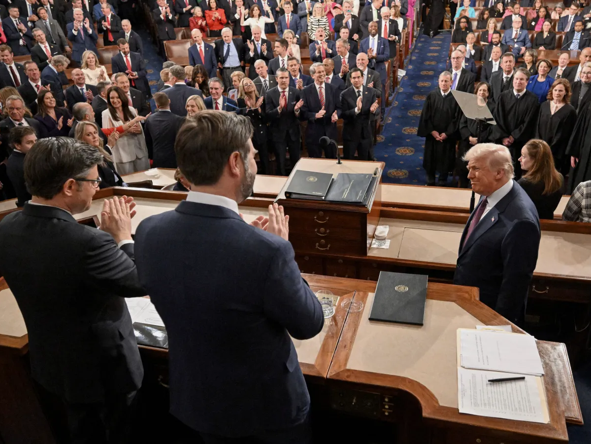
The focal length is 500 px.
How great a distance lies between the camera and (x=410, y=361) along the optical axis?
1863 mm

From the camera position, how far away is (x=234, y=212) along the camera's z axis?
1343 mm

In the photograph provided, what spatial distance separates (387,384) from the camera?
176 cm

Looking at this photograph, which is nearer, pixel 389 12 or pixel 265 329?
pixel 265 329

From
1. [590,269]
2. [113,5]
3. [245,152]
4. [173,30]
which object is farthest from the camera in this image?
[113,5]

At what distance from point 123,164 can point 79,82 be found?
2.08 metres

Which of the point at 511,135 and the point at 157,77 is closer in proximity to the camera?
the point at 511,135

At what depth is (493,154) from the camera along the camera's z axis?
7.78 ft

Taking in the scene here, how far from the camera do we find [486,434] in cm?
159

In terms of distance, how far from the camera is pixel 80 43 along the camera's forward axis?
30.5ft

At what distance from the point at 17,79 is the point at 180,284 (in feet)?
24.5

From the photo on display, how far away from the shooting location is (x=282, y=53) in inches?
296

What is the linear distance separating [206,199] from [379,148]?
6.01 metres

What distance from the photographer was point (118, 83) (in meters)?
5.90

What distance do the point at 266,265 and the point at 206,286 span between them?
0.56 ft

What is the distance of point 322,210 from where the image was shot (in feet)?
10.3

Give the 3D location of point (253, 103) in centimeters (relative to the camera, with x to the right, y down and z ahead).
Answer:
(-50, -141, 595)

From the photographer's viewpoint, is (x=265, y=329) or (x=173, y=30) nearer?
(x=265, y=329)

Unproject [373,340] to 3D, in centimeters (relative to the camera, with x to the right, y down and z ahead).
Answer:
(31, 47, 199)

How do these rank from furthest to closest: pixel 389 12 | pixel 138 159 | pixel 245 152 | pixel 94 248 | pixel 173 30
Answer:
1. pixel 173 30
2. pixel 389 12
3. pixel 138 159
4. pixel 94 248
5. pixel 245 152

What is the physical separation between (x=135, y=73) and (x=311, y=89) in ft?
11.4

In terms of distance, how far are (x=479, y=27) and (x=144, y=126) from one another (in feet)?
25.5

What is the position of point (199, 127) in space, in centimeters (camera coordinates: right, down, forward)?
(-25, -24, 130)
